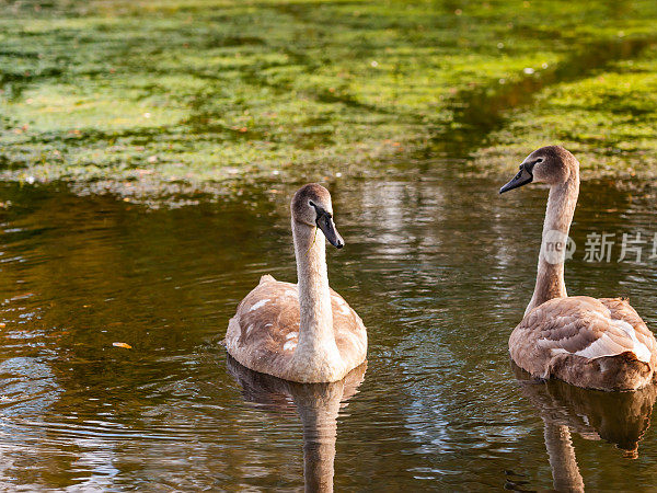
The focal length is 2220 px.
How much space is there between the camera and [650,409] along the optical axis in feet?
44.0

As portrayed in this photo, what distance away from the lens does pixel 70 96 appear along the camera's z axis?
1387 inches

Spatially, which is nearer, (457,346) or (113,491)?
(113,491)

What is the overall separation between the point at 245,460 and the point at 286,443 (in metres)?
0.59

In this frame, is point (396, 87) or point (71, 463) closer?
point (71, 463)

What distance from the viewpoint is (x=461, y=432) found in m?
12.7

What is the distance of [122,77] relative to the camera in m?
38.2

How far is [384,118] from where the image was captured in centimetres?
3128

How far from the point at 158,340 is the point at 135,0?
4563 cm

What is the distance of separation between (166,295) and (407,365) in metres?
3.68

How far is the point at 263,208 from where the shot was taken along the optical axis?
23.4 m

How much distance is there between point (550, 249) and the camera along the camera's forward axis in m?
16.0

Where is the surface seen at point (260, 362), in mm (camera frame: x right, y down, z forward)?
(-469, 793, 15247)

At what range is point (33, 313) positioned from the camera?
17.5 metres

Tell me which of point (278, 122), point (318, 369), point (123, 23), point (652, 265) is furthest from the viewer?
point (123, 23)

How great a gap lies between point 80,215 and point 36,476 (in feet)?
37.5

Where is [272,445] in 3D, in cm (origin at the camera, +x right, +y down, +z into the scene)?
(-32, 113, 1261)

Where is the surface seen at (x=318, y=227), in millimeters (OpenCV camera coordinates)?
(-69, -127, 14696)

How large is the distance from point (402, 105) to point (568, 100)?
2467mm

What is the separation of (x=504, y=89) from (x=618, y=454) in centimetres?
2314

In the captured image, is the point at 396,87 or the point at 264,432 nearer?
the point at 264,432

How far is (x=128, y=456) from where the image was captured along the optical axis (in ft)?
40.6

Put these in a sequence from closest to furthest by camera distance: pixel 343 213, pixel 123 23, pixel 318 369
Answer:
1. pixel 318 369
2. pixel 343 213
3. pixel 123 23
